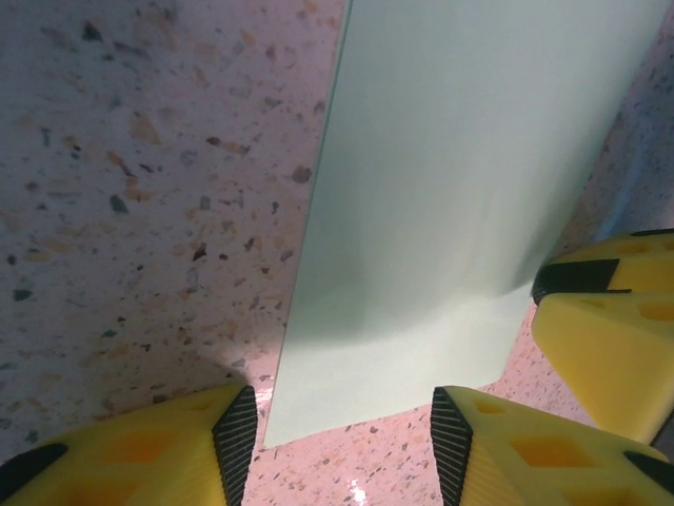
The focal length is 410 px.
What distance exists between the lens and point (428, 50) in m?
0.078

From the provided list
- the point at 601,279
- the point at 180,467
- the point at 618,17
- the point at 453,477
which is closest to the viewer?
the point at 180,467

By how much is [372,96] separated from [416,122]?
0.042 feet

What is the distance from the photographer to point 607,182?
13.6 cm

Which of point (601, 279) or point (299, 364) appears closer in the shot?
point (299, 364)

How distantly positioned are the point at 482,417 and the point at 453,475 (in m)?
0.015

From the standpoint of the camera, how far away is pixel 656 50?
0.117 metres

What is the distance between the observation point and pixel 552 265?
13.4cm

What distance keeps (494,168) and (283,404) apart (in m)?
0.078

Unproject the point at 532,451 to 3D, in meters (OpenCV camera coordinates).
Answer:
(0.032, 0.032, 0.066)

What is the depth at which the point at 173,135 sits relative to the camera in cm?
6.1

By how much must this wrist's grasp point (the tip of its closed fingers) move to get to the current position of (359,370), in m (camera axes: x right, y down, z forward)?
(0.005, -0.003, 0.017)

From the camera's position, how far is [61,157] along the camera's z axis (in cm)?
5.5

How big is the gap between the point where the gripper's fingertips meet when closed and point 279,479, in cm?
3.8

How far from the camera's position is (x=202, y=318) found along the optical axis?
0.078m

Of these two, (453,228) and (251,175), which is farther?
(453,228)

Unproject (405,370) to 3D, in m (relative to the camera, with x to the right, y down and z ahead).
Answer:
(0.020, 0.035, 0.121)

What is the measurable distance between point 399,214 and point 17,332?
0.239 feet

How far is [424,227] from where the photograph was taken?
0.099 m

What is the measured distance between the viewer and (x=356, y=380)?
111mm

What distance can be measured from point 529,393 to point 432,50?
0.519ft

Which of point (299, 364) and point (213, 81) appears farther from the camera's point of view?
point (299, 364)

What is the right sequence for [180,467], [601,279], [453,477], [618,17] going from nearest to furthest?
[180,467] < [453,477] < [618,17] < [601,279]

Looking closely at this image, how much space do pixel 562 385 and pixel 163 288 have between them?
19.8cm

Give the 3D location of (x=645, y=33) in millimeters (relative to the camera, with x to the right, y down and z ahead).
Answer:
(84, -60, 111)

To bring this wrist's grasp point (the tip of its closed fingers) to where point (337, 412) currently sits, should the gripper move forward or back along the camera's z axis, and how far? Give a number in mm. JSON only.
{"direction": "forward", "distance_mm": 20}

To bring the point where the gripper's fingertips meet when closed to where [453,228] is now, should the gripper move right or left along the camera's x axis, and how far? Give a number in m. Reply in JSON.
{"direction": "right", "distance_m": 0.028}
